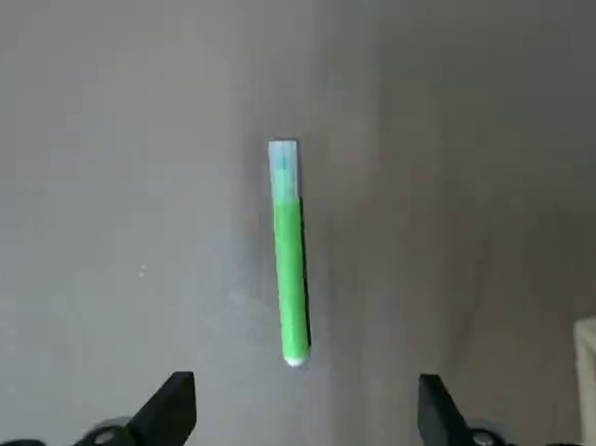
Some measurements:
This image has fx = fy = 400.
In this wrist-cam shot, is the green stick located at x=283, y=151 on the left or the right side of the fingers? Reply in plain English.

The green stick located at x=283, y=151 is positioned to the gripper's left.

Please tell me how far I should go up or down in the tool frame to center on the green stick located at x=283, y=151. Reply in plain English.

The gripper's vertical error to the green stick located at x=283, y=151, expressed in its own frame, is 9.6 cm up.

the depth at the green stick located at x=283, y=151? Reply in plain English.

The camera depth at the green stick located at x=283, y=151 is 21.3 cm.

